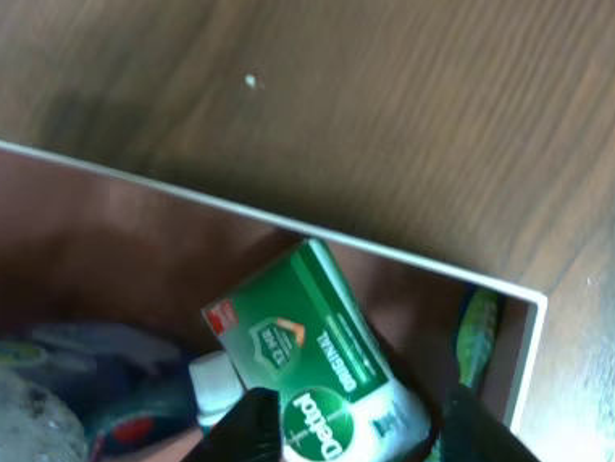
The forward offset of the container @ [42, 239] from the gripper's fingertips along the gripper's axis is 4.8 inches.
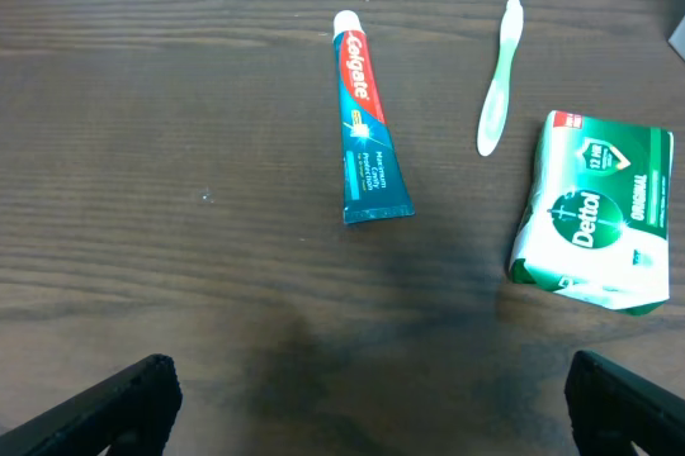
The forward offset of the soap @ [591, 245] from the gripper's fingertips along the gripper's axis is 2.8 inches.
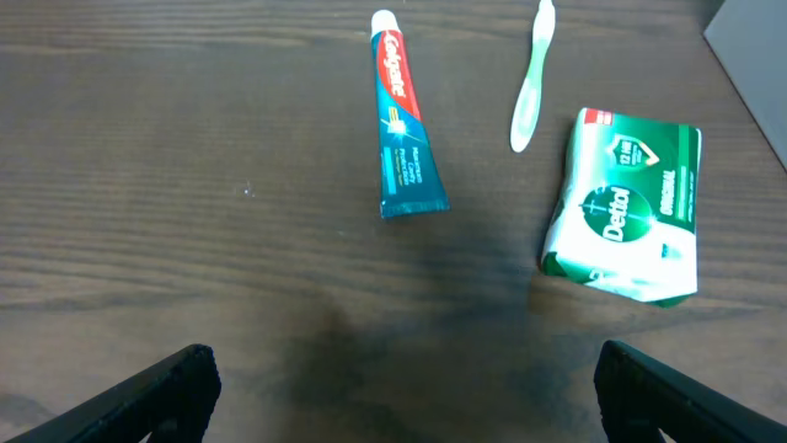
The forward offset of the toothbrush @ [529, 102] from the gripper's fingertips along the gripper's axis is 6.5 inches.
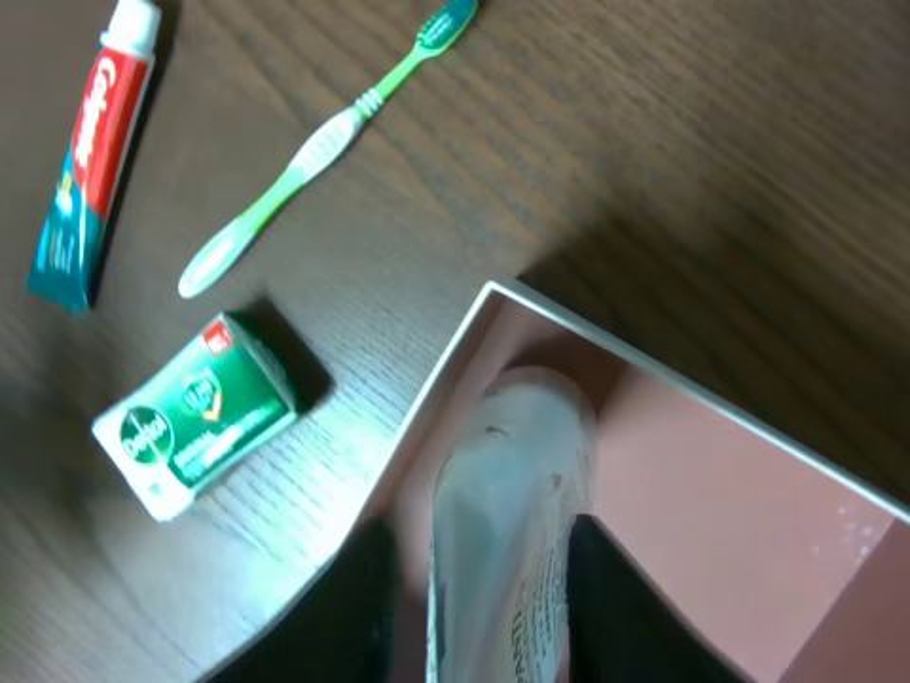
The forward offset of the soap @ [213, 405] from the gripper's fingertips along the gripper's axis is 6.1 inches.
